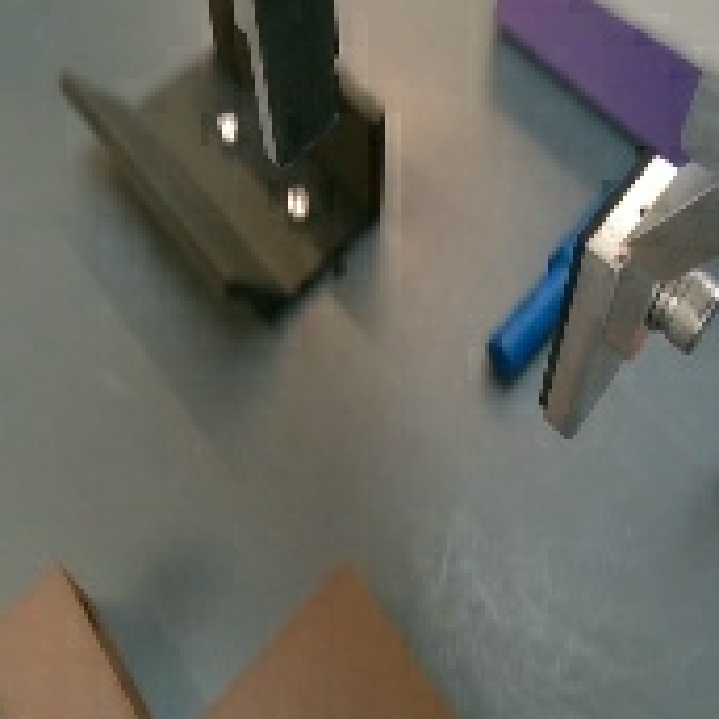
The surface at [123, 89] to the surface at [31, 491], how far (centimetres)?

About 17.0 cm, straight-line.

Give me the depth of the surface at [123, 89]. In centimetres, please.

Somewhere near 34.6 cm.

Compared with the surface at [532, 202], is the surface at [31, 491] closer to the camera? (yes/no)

Yes.

